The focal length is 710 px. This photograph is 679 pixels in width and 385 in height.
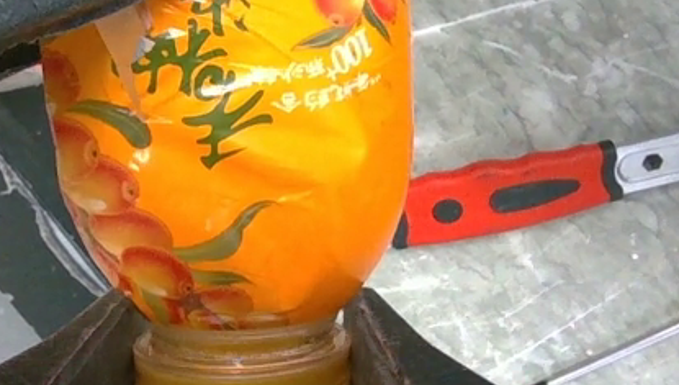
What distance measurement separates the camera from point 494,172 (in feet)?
1.12

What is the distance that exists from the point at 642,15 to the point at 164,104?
290 millimetres

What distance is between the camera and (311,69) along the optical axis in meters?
0.10

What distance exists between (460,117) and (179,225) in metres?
0.26

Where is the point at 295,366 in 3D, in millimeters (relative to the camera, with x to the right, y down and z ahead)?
(-7, 28, 115)

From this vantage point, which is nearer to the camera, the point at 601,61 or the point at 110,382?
the point at 110,382

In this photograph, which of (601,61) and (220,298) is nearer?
(220,298)

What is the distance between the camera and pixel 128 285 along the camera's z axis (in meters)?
0.11

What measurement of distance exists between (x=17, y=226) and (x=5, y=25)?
33.4cm

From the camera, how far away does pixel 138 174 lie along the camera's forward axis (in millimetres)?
102

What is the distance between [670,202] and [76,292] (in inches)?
12.18

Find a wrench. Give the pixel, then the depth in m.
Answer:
[550,184], 0.340 m

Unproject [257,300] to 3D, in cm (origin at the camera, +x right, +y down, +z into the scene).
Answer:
(-1.3, 1.7, 11.1)

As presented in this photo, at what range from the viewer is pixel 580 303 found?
37.3 cm

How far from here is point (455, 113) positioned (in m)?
0.35

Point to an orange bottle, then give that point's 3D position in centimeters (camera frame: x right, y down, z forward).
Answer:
[241, 115], at (-1.4, -1.1, 10.1)

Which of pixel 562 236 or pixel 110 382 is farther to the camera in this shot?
pixel 562 236

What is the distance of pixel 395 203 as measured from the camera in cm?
12.0

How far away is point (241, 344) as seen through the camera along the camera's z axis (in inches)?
4.47
